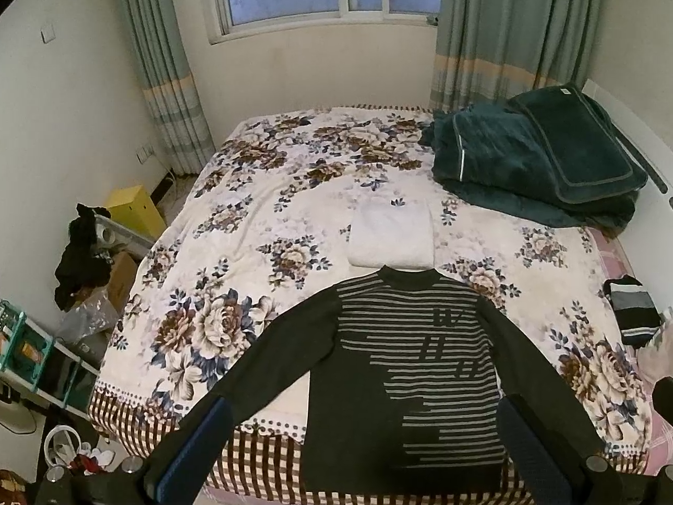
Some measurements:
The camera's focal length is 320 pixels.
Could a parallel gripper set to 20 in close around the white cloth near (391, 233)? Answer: yep
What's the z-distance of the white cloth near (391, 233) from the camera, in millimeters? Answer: 928 mm
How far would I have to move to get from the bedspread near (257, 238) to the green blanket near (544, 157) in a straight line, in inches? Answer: 41.3 in
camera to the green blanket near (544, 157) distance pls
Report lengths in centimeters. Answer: 94.3 cm
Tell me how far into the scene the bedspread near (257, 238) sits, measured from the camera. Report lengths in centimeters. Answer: 98.0 cm
